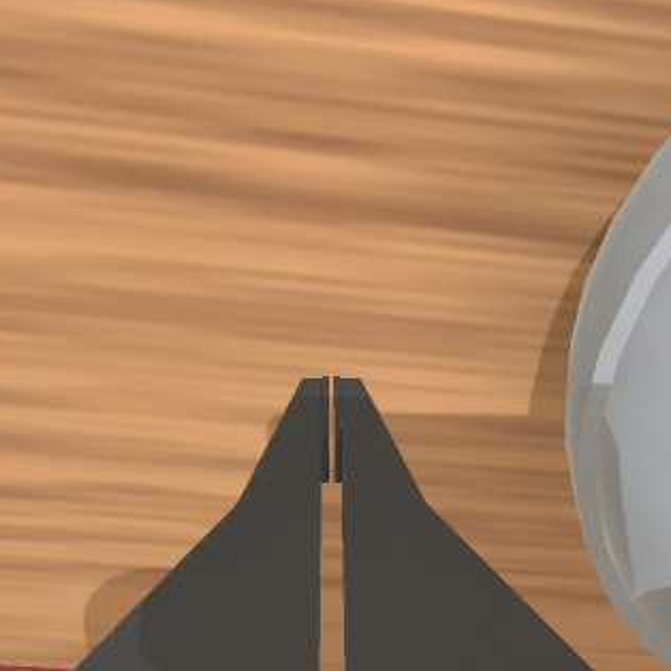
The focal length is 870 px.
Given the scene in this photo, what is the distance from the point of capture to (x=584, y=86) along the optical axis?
0.161 m

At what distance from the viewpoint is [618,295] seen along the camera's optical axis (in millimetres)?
121

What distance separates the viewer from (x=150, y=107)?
160 mm

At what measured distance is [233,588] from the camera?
4.10 inches

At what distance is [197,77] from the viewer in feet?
0.517

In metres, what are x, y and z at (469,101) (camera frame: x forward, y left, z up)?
(0.162, -0.025, 0.044)

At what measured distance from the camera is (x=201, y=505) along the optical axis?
208mm

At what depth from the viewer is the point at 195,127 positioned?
0.532 feet

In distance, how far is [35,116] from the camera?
0.524 ft

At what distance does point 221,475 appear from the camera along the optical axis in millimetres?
204
